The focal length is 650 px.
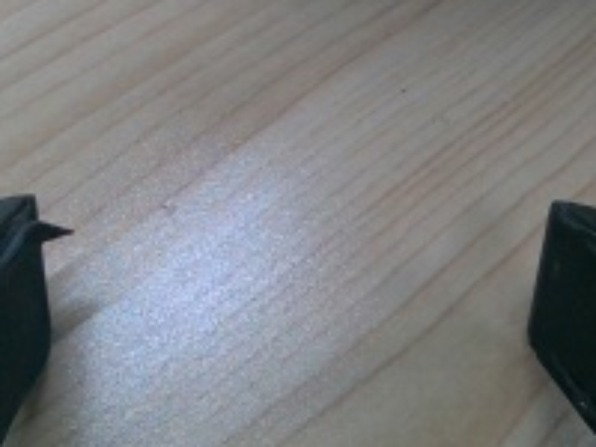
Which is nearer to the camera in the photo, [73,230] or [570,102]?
[73,230]

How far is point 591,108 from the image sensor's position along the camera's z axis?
13.9 cm

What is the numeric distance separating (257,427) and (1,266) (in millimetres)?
47

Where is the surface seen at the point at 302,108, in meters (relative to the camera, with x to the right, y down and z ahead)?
(0.001, -0.023, 0.129)

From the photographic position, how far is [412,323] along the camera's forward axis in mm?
111

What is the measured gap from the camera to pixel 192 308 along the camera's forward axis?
10.7 cm

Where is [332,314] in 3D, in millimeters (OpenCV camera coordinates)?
(6, 15, 110)

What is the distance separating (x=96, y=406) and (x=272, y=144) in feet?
0.189

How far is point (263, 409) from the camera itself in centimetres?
10.1

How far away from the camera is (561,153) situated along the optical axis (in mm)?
132

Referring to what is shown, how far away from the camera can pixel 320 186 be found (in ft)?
0.399

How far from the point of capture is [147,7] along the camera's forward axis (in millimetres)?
137

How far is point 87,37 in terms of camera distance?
0.429 feet

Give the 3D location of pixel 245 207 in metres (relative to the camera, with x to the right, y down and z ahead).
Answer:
(-0.010, -0.003, 0.117)

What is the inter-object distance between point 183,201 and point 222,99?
0.024m

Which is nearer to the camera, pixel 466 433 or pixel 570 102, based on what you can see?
pixel 466 433

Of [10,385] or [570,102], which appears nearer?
[10,385]

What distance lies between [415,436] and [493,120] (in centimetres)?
6.6

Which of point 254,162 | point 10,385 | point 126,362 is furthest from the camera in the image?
point 254,162

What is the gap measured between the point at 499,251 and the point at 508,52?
4.9cm

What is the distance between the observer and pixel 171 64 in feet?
0.428

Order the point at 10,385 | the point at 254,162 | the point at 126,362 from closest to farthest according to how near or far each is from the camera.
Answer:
the point at 10,385 → the point at 126,362 → the point at 254,162

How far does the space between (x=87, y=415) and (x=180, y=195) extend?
0.042m
